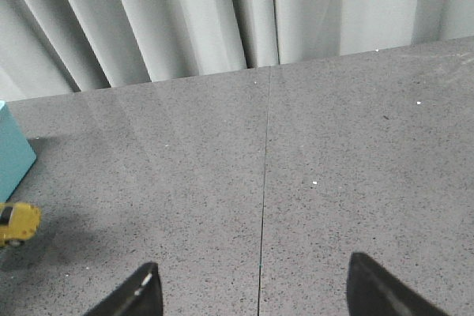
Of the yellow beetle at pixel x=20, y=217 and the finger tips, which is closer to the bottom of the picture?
the finger tips
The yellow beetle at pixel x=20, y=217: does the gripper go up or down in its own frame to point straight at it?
down
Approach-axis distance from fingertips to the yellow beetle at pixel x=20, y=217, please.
279 mm
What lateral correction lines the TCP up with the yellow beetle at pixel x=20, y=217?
left: 251 mm
